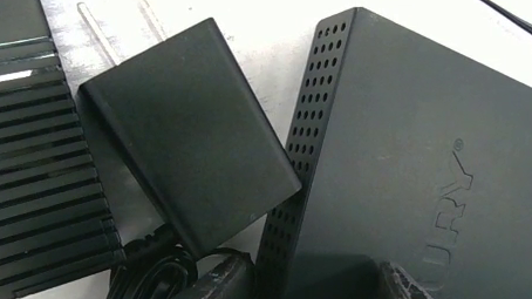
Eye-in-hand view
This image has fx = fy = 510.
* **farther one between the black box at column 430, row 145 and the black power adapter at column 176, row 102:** The black box
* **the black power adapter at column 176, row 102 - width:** 35 millimetres
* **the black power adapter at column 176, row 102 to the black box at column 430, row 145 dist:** 74 millimetres
